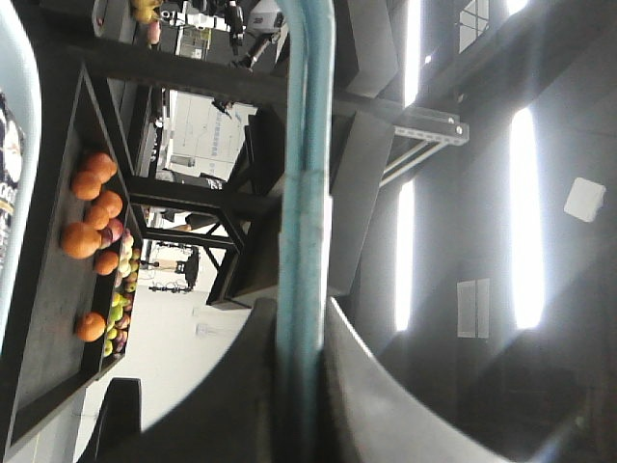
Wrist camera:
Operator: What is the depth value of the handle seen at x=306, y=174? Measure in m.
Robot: 0.091 meters.
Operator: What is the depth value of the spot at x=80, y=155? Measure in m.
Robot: 1.353 meters.
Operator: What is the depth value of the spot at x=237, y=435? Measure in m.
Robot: 0.065 meters.
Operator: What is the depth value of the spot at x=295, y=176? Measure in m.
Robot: 0.092 meters.
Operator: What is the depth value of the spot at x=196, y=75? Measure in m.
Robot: 1.061 meters.
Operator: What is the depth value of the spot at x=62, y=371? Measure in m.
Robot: 1.515 meters.
